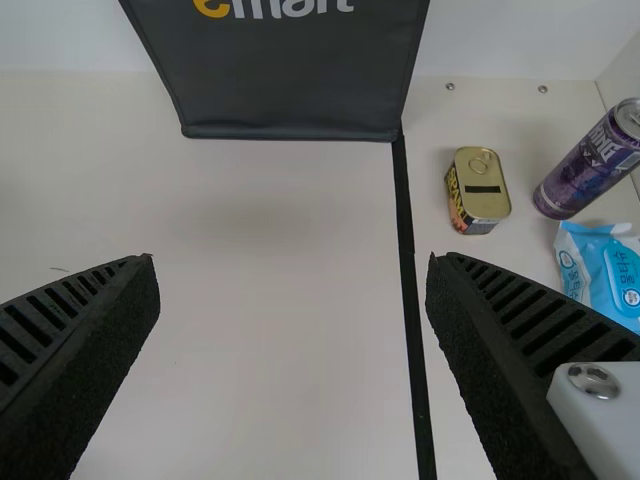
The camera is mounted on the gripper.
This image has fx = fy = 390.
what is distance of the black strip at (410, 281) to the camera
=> 45.7cm
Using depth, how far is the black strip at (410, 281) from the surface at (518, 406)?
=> 39.9cm
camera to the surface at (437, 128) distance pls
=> 55.2cm
